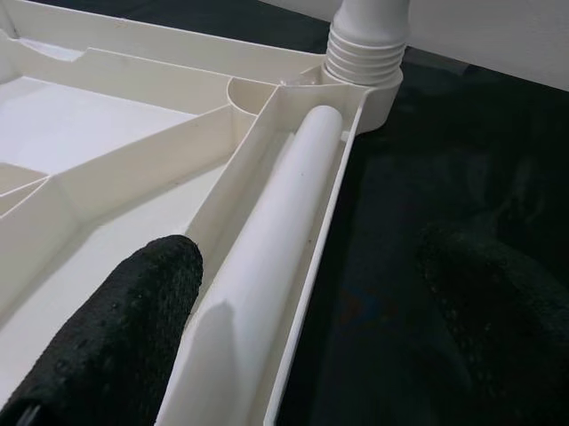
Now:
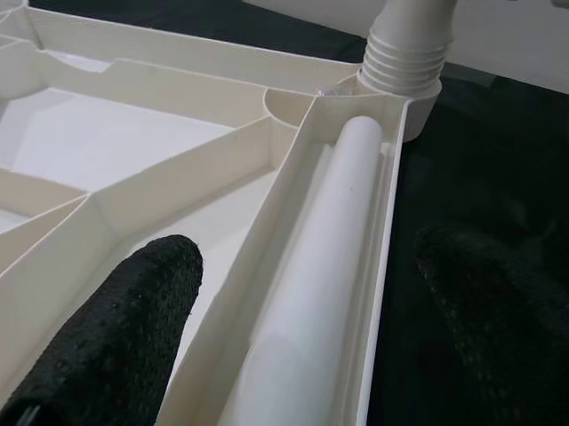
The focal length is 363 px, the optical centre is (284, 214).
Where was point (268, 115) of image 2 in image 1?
[230, 104]
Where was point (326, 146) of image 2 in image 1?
[291, 135]
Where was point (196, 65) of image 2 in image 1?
[169, 55]
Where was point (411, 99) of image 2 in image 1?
[370, 90]
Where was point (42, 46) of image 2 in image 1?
[17, 35]
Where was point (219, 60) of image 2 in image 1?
[190, 51]
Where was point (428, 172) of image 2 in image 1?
[389, 160]
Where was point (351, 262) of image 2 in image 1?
[294, 243]
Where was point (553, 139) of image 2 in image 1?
[515, 130]
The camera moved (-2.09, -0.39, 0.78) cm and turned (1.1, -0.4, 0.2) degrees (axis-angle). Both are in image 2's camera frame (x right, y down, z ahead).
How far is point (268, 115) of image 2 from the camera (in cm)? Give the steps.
Same point in image 1: (230, 104)
Lens distortion: small
Corrected for the turn = (230, 104) rotated by (-1.1, 0.4, -0.2) degrees = (233, 112)
Disparity in x = 233 − 268 = -35 px
Pixels from centre = 233 − 284 = -51 px
Depth = (focal length × move right − pixels from centre × move ahead) ÷ disparity = (363 × (-2.09) − (-51) × 0.78) ÷ (-35) = (-758.67 − (-39.78)) ÷ (-35) = -718.89 ÷ (-35) = 20.5 cm
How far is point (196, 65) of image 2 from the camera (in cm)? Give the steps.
Same point in image 1: (169, 55)
Lens distortion: small
Corrected for the turn = (169, 55) rotated by (-1.1, 0.4, -0.2) degrees = (172, 64)
Disparity in x = 172 − 196 = -24 px
Pixels from centre = 172 − 284 = -112 px
Depth = (focal length × move right − pixels from centre × move ahead) ÷ disparity = (363 × (-2.09) − (-112) × 0.78) ÷ (-24) = (-758.67 − (-87.36)) ÷ (-24) = -671.31 ÷ (-24) = 28.0 cm
